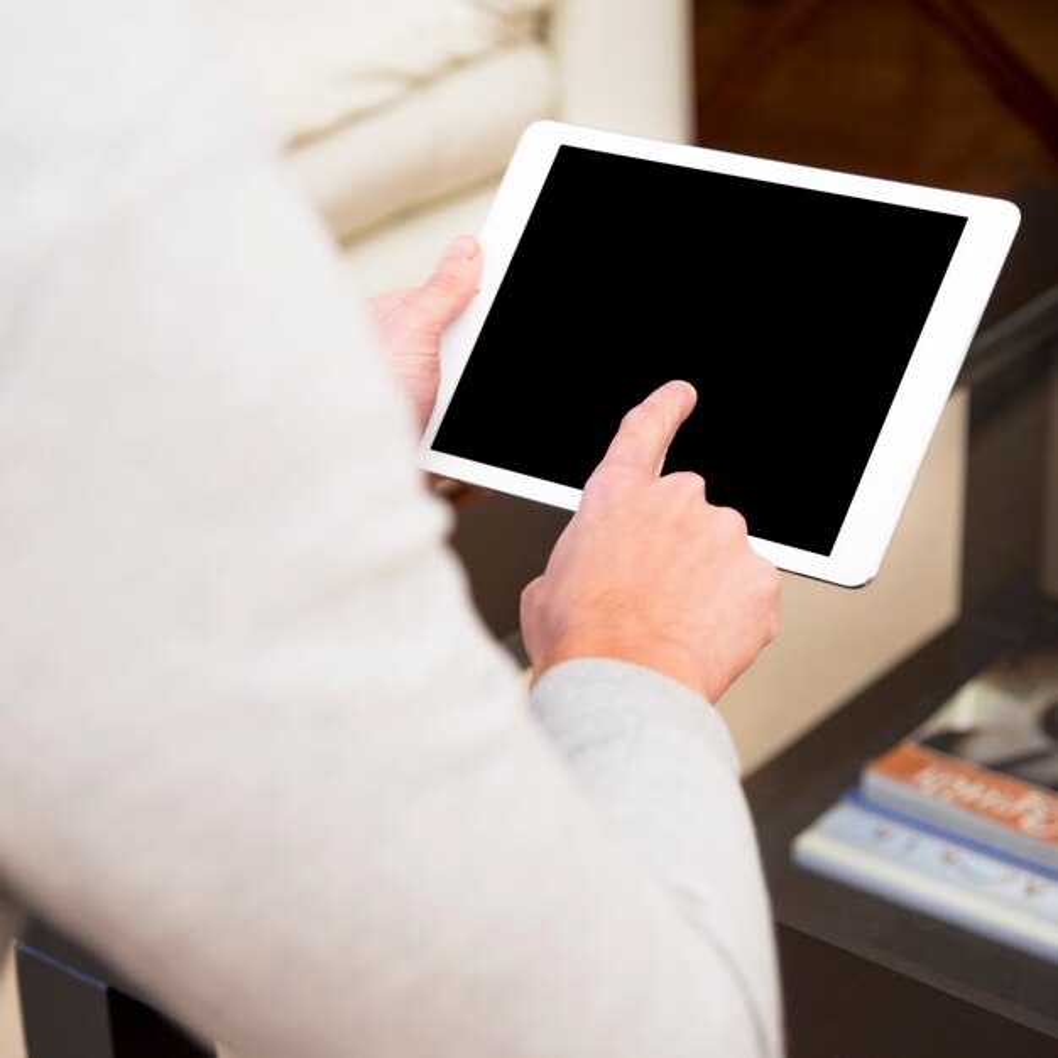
### Give me the range from the camera to the tablet near (724, 320). Roughly is fine. Say it as you would aloud.
one hundred twenty-five centimetres

### Please, the length of the tablet near (724, 320)? Roughly is fine. Say it as you would aloud.
twenty-four centimetres

